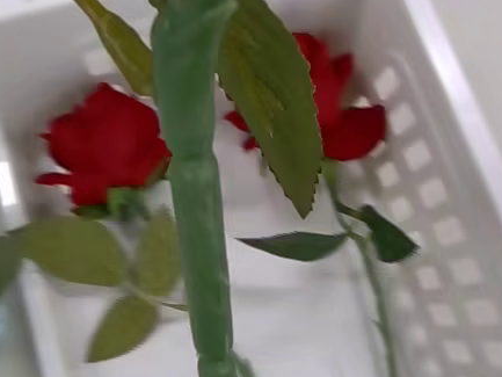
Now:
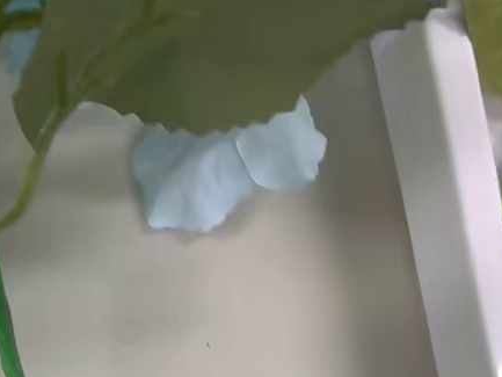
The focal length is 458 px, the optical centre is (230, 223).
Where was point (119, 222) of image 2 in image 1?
out of view
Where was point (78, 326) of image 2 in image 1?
out of view
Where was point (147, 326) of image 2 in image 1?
out of view
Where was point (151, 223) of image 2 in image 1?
out of view
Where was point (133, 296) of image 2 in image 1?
out of view
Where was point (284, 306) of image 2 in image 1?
out of view
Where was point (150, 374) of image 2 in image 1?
out of view
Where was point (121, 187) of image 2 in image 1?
out of view
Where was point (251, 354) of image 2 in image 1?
out of view
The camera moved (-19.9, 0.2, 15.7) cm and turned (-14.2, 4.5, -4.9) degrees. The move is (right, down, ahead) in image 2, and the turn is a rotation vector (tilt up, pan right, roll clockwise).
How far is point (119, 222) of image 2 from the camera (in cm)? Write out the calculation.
Same point in image 1: out of view, so can't triangulate
Depth by eye ~ 13.7 cm
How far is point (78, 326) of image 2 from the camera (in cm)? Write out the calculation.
Same point in image 1: out of view, so can't triangulate
Depth by eye ~ 13.7 cm
